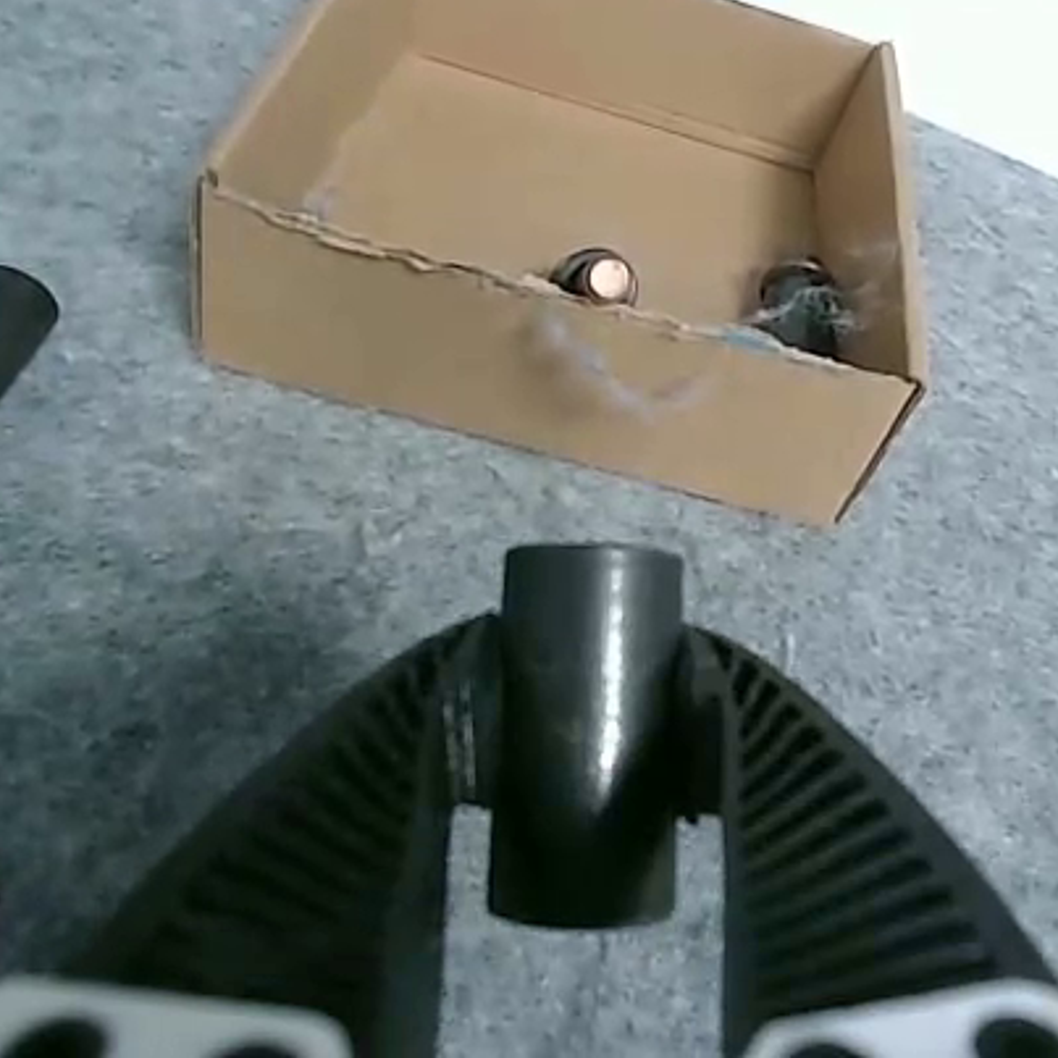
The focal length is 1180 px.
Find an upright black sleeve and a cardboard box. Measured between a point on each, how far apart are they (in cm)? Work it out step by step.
Upright black sleeve: at (584, 746), depth ≈ 11.8 cm
Cardboard box: at (389, 337), depth ≈ 24.5 cm
Difference across the image ≈ 7.0 cm
Depth difference = 24.5 - 11.8 = 12.7 cm
Total distance = sqrt(difference across the image^2 + depth difference^2) = sqrt(7.0^2 + 12.7^2) = 14.5 cm
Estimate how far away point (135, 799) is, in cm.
19.2
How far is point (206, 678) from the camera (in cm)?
21.0
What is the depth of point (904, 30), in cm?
42.7
